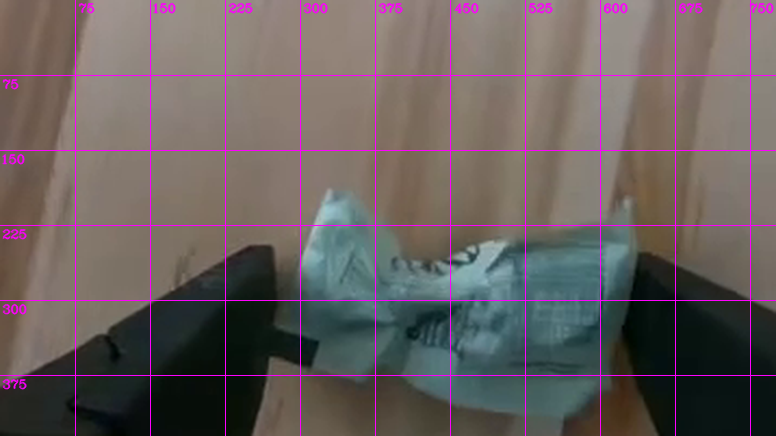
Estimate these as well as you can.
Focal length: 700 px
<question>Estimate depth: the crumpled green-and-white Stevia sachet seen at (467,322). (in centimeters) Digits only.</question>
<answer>10.2</answer>
